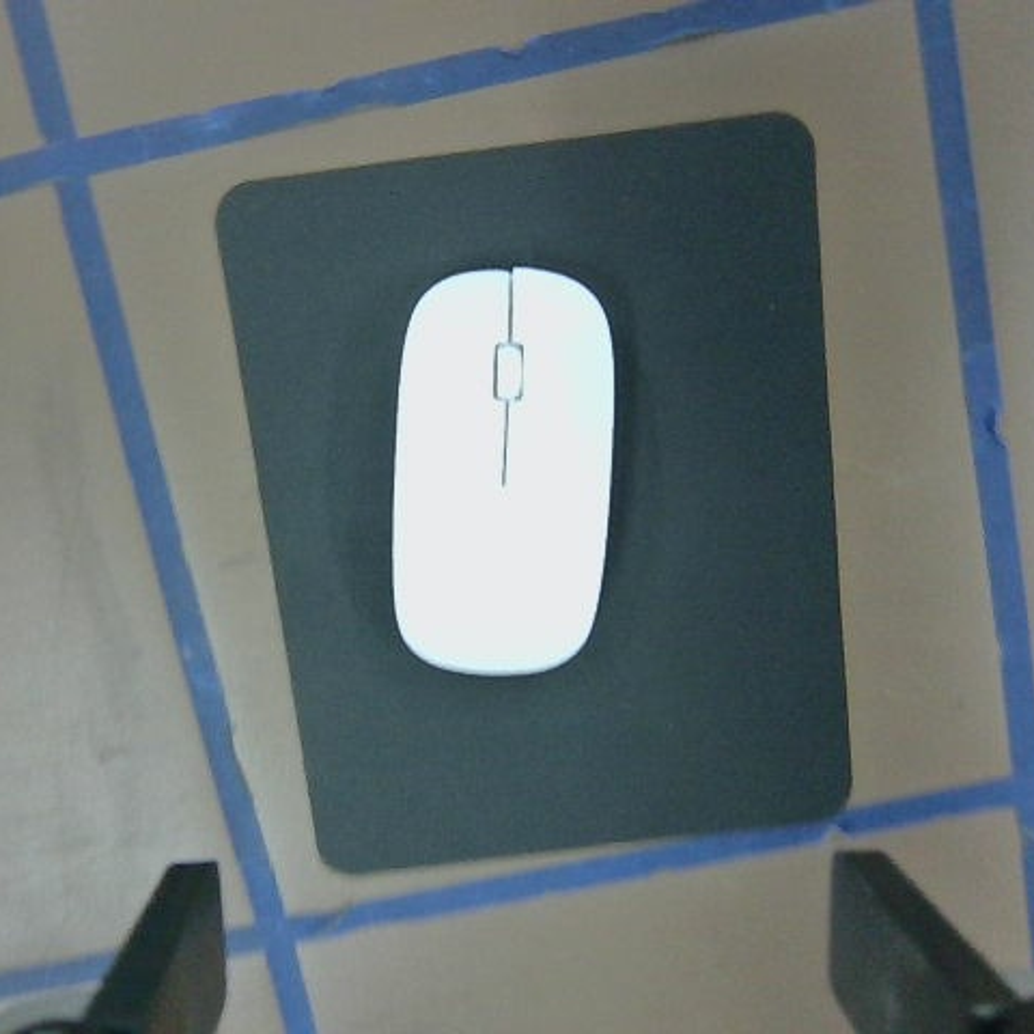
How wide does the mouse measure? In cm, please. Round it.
6
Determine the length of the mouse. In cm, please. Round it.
11
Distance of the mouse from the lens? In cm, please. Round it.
27
